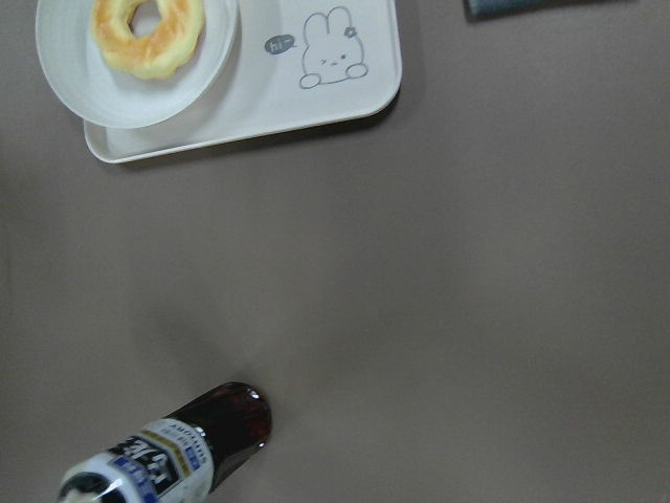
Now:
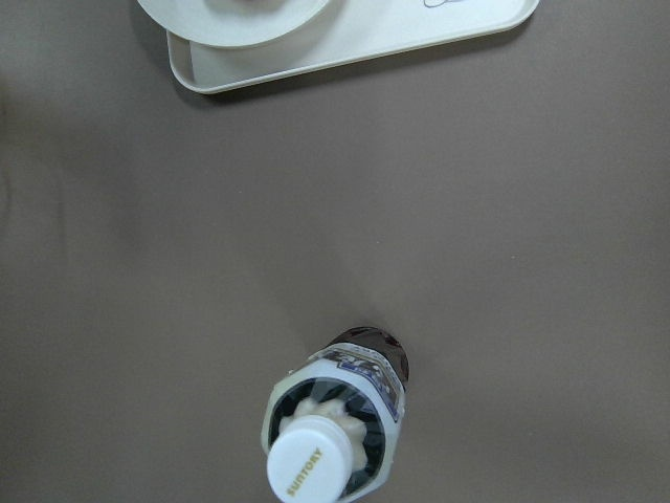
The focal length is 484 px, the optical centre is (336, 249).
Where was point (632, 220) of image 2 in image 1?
[473, 305]
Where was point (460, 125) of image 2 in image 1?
[326, 203]
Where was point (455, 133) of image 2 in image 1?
[322, 211]
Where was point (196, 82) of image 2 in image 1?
[109, 151]
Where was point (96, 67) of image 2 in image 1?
[34, 132]
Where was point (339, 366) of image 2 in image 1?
[111, 461]
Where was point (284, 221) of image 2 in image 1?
[177, 281]
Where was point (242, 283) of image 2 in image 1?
[143, 333]
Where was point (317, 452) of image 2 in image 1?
out of view
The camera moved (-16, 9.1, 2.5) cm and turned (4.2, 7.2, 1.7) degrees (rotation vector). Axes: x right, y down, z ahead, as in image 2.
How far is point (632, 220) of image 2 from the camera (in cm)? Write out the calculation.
Match in image 1: (473, 305)
Lens distortion: small
Without the rotation = (473, 305) rotated by (-4.2, -7.2, -1.7) degrees = (412, 336)
Disparity in x = 412 - 632 = -220 px
Pixels from centre = 412 - 336 = 76 px
Depth = (focal length * move right - pixels from centre * move ahead) / disparity = (484 * (-16) - 76 * 2.5) / (-220) = (-7744 - 190) / (-220) = -7934 / (-220) = 36.1 cm
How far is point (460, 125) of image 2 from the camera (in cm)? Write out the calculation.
Match in image 1: (326, 203)
Lens distortion: small
Without the rotation = (326, 203) rotated by (-4.2, -7.2, -1.7) degrees = (264, 240)
Disparity in x = 264 - 460 = -196 px
Pixels from centre = 264 - 336 = -72 px
Depth = (focal length * move right - pixels from centre * move ahead) / disparity = (484 * (-16) - (-72) * 2.5) / (-196) = (-7744 - (-180)) / (-196) = -7564 / (-196) = 38.6 cm
